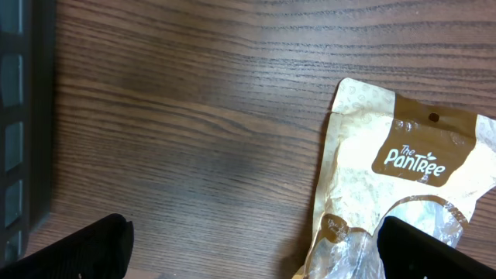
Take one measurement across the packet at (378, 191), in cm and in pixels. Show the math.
True size ~ 13.1 cm
Edge pixels: (320, 178), (472, 213)
Apparent size = sqrt((472 - 320)**2 + (213 - 178)**2) = 156 px
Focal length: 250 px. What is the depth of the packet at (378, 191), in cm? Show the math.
Distance = focal length * true size / apparent size = 250 * 13.1 / 156 = 21.0 cm
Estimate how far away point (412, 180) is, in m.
0.199
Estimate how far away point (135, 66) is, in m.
0.178
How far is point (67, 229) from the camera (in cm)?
21.4
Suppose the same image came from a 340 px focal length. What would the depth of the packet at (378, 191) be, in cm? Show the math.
Distance = focal length * true size / apparent size = 340 * 13.1 / 156 = 28.6 cm
